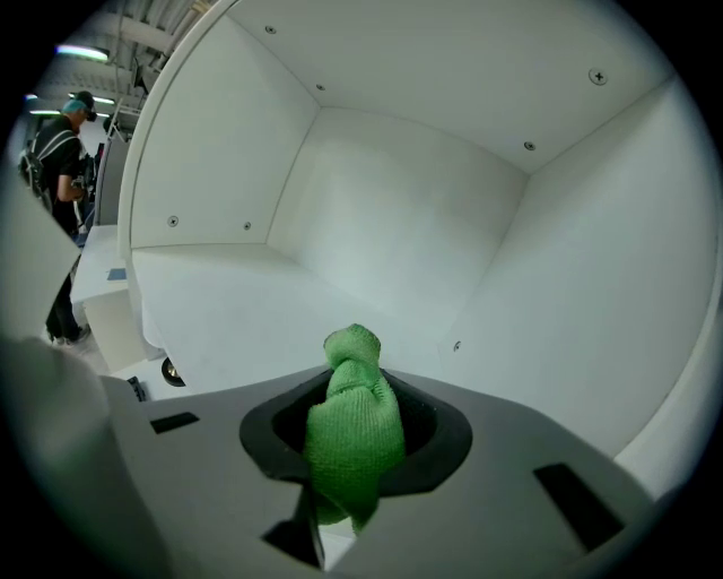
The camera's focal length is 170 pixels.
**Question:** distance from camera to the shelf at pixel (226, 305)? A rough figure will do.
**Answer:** 15 cm

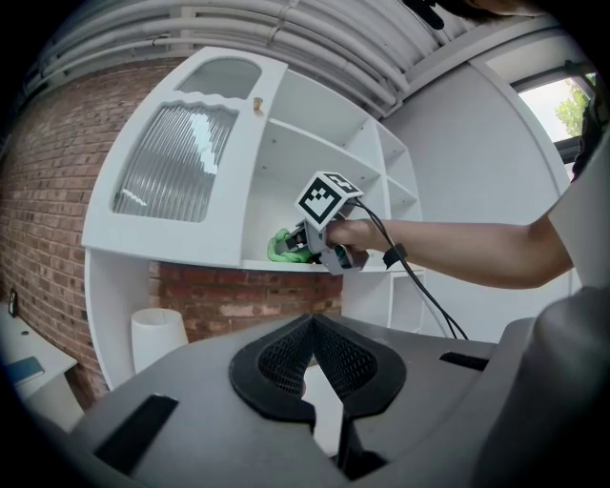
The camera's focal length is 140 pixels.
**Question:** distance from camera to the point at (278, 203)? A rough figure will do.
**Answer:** 52 cm

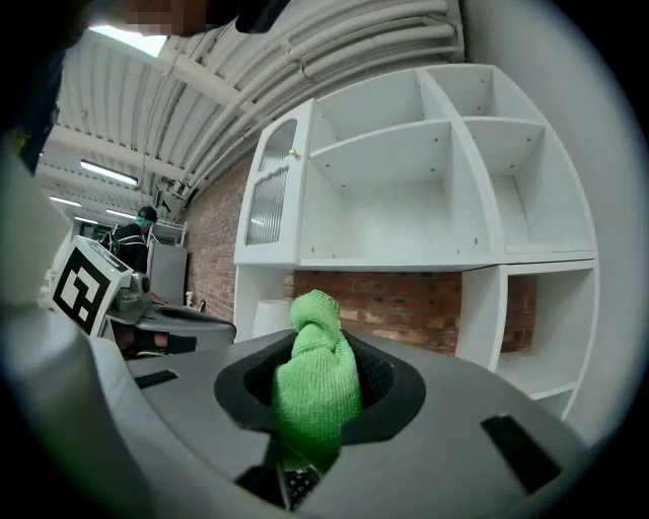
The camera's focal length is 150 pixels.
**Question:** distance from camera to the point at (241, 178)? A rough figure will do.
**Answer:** 128 cm

